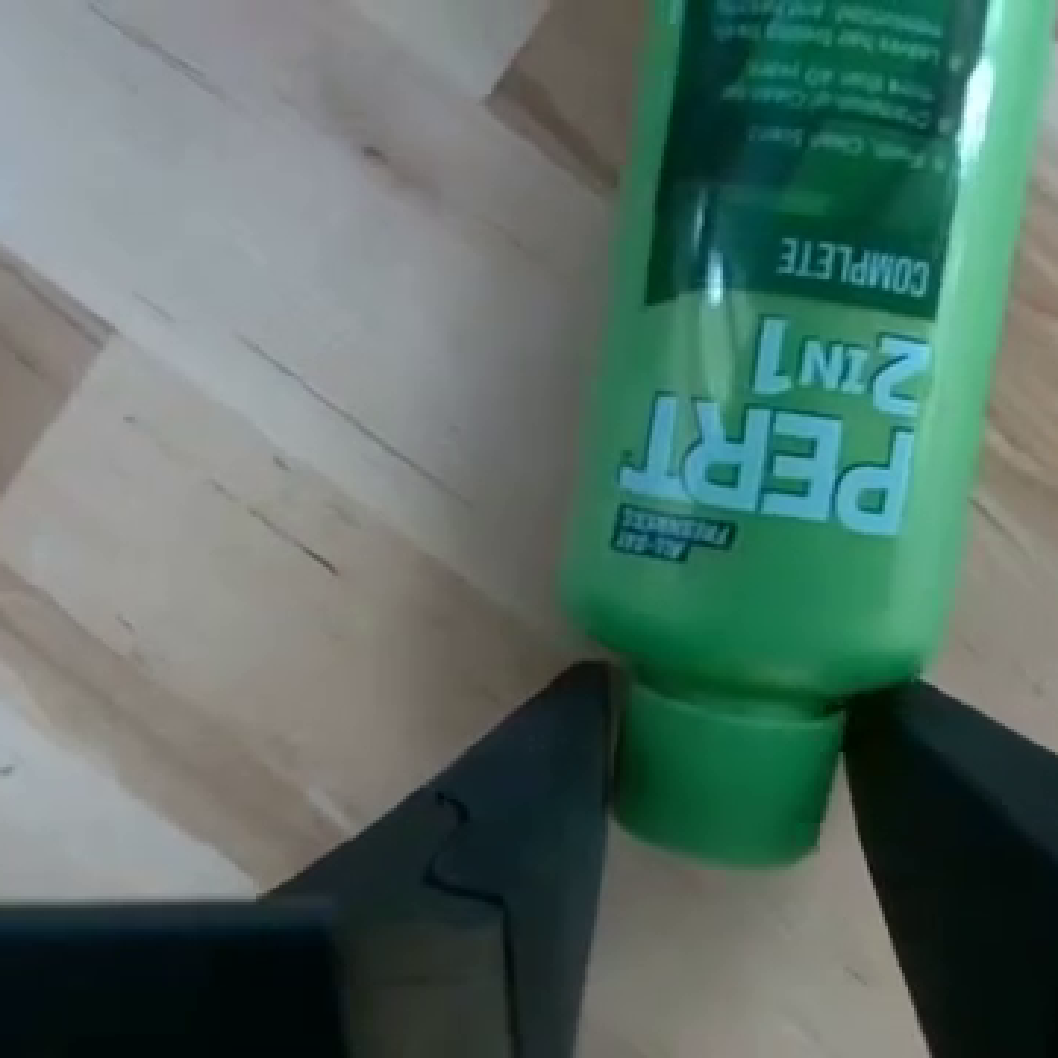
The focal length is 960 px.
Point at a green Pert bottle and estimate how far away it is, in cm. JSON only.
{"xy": [839, 113], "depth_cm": 8.2}
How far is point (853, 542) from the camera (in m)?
0.085
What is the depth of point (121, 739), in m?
0.110
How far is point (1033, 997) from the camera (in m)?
0.065
